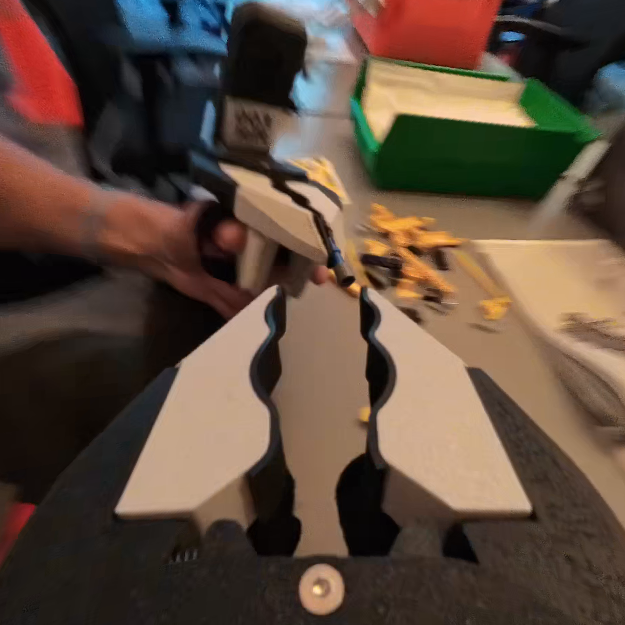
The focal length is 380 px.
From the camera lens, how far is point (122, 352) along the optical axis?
40.9 centimetres

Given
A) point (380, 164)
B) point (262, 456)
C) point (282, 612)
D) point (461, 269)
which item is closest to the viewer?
point (282, 612)

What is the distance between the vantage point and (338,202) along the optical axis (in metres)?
0.227

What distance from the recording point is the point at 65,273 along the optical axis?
0.440 meters

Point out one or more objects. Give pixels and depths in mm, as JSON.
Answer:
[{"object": "pin", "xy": [339, 269], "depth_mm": 159}, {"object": "green bin", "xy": [462, 154], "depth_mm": 487}]

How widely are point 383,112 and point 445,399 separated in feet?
2.021

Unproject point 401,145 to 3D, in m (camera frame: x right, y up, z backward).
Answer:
(0.112, 0.205, -0.472)

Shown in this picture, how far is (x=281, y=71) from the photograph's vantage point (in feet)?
0.813

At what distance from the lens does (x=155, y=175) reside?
1004 millimetres

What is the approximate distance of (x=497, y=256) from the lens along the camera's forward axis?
1.455ft

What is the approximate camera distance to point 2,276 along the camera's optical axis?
388 mm

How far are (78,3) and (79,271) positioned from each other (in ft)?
2.664

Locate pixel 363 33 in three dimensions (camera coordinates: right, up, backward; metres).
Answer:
(0.138, 0.718, -1.007)

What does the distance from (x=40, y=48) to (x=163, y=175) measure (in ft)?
4.666

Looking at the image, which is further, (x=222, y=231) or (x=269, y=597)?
(x=222, y=231)

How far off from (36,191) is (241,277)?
0.768 ft

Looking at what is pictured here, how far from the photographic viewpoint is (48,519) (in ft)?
0.203

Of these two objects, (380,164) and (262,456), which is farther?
(380,164)
